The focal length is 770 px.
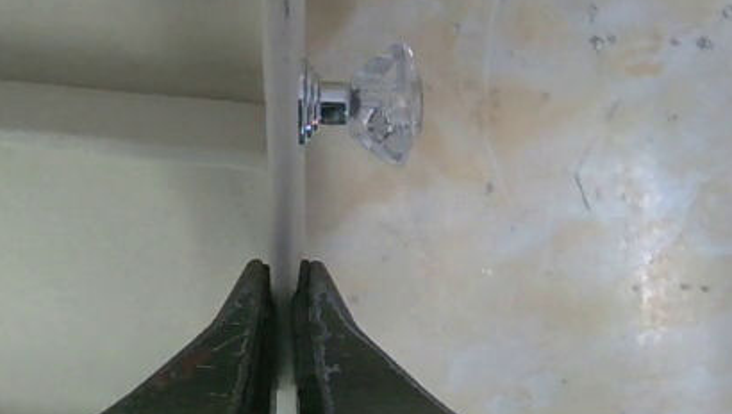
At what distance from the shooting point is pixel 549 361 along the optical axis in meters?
0.228

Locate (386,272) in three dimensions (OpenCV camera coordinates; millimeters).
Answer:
(5, 17, 202)

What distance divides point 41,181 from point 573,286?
0.134 metres

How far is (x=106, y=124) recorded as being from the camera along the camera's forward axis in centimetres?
12.5

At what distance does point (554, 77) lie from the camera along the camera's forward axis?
16.2cm

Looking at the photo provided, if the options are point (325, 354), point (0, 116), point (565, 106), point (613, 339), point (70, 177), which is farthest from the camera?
point (613, 339)

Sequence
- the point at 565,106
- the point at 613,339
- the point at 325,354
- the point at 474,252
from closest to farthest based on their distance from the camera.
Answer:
1. the point at 325,354
2. the point at 565,106
3. the point at 474,252
4. the point at 613,339

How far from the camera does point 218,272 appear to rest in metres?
0.159

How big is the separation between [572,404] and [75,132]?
7.01 inches

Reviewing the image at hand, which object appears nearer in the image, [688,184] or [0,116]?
[0,116]

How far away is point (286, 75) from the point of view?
0.380 ft

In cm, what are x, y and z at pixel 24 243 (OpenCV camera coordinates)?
(-7.1, 0.8, 15.6)

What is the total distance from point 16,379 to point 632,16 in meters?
0.160

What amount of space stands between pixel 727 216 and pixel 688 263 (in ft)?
0.055

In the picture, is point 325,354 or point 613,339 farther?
point 613,339

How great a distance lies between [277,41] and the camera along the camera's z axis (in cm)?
11.5

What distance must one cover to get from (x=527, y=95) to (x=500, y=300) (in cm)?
6.6

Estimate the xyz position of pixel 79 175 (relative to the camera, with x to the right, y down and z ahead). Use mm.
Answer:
(-55, -6, 146)

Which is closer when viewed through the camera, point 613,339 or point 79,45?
point 79,45

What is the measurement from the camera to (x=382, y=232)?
193 mm

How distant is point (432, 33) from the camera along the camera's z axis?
0.507 feet

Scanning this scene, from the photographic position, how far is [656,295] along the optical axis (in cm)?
20.9

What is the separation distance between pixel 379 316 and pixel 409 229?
0.034 m
